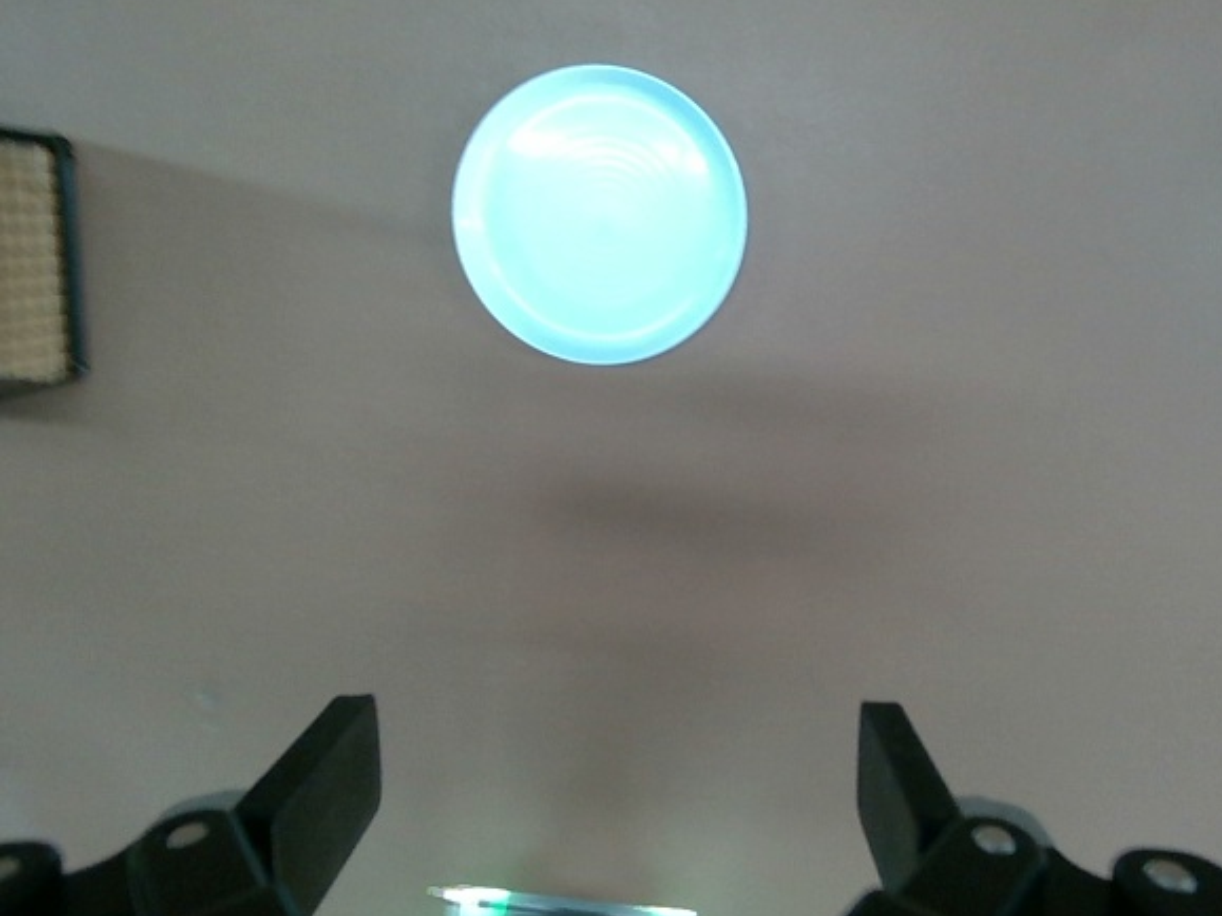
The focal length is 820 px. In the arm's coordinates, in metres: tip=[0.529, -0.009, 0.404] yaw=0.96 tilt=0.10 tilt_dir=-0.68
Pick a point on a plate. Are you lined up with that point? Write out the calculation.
Plate: pixel (600, 212)
Spot straight below the gripper: (662, 385)
Gap right in the image ≈ -0.038 m
Gap up in the image ≈ 0.115 m
Image right, in the arm's axes = (cos(yaw), sin(yaw)) = (cos(0.96), sin(0.96)) = (0.574, 0.819)
Image up, in the arm's axes = (-sin(yaw), cos(yaw)) = (-0.819, 0.574)
Move = gap right × image right + gap up × image up = -0.038 × (0.574, 0.819) + 0.115 × (-0.819, 0.574) = (-0.116, 0.035) m
Goal = tip + move = (0.529, -0.009) + (-0.116, 0.035) = (0.413, 0.026) m
Distance to move = √((-0.116)² + 0.035²) = 0.121 m
Lined up (within 0.02 m)? 0.121 ≥ 0.02, so no
